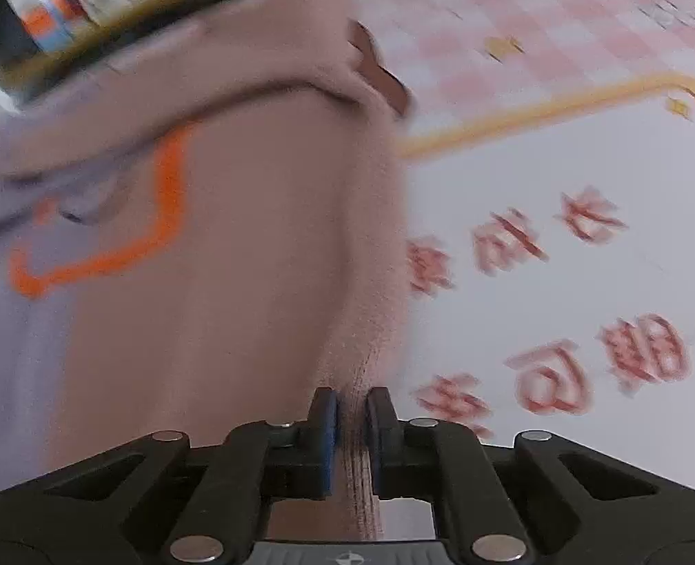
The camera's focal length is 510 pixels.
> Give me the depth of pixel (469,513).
2.5 in
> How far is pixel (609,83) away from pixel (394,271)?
6.4 in
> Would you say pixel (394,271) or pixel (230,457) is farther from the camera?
Pixel (394,271)
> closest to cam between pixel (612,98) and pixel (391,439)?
Pixel (391,439)
